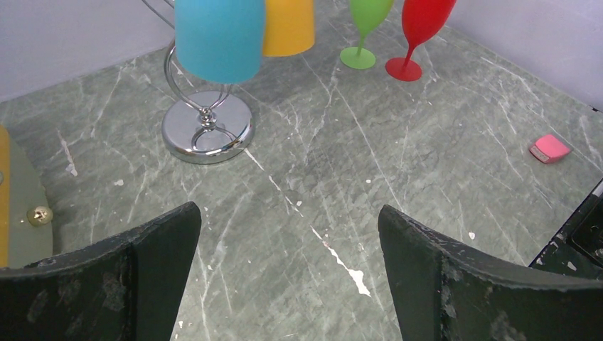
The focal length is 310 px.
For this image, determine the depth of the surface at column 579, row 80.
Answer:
Around 63.0 centimetres
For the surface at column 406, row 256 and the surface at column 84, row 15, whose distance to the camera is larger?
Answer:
The surface at column 84, row 15
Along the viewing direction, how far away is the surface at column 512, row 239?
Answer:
Around 42.2 centimetres
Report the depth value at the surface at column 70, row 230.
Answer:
Around 39.3 centimetres
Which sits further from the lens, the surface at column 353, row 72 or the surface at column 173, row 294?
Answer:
The surface at column 353, row 72
